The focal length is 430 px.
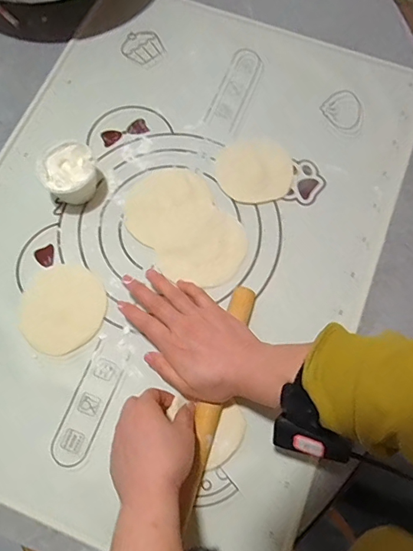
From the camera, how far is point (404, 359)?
297mm

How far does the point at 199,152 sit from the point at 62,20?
31.2cm

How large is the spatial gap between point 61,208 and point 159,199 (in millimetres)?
125

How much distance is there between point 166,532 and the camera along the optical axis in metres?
0.297

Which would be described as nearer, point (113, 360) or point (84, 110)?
point (113, 360)

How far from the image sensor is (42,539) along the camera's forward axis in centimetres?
42.8

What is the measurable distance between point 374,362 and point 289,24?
555 mm

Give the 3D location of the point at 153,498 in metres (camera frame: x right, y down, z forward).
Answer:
(-0.039, 0.164, 0.311)

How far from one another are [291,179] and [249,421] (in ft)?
0.997

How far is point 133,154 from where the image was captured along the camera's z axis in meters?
0.570

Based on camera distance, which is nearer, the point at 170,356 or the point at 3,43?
the point at 170,356

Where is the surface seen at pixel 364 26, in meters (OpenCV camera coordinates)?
(0.235, -0.368, 0.642)

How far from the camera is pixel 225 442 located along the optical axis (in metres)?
0.453

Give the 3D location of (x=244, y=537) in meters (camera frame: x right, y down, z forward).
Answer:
(0.039, 0.266, 0.428)

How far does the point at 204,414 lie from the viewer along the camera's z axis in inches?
17.17

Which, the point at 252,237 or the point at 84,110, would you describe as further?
the point at 84,110

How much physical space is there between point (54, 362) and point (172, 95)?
15.61 inches

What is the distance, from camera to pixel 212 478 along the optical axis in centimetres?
44.3

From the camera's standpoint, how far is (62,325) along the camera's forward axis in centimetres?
49.4

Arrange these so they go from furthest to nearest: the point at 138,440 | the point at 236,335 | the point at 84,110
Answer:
the point at 84,110 → the point at 236,335 → the point at 138,440

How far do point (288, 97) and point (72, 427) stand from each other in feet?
1.666

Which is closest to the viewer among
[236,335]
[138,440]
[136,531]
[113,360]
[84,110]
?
[136,531]

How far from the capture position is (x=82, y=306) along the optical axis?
1.645ft
